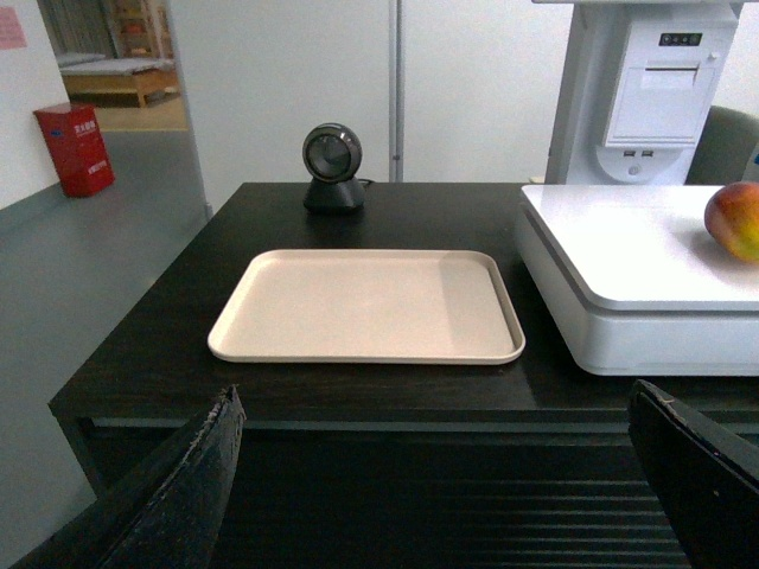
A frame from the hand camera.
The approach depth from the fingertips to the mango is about 0.31 m.
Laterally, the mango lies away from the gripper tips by 0.29 m right.
